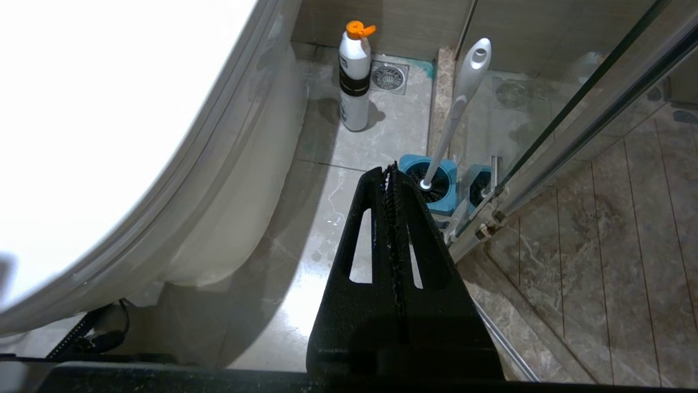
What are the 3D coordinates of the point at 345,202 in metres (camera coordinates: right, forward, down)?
(-0.010, 0.673, 0.013)

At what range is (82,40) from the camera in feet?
1.049

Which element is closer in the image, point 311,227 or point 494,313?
point 494,313

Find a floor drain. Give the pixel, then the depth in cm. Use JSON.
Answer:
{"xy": [387, 78], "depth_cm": 82.2}

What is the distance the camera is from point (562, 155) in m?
0.265

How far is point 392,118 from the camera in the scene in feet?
2.548

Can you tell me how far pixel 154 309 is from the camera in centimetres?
58.2

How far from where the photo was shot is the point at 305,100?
0.757m

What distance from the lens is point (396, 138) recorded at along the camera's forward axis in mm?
756

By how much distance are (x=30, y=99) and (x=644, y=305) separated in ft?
2.743

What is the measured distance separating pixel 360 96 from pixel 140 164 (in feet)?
1.467

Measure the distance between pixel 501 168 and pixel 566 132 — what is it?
0.380 ft

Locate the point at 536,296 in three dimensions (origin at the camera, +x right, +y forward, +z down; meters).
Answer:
(0.305, 0.578, 0.165)

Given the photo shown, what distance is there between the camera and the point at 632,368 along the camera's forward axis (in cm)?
53.3

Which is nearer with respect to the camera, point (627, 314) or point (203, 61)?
point (203, 61)

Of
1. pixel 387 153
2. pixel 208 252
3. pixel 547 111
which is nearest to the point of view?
pixel 547 111

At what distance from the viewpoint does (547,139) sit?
0.290 metres

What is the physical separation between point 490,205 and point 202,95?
1.009ft
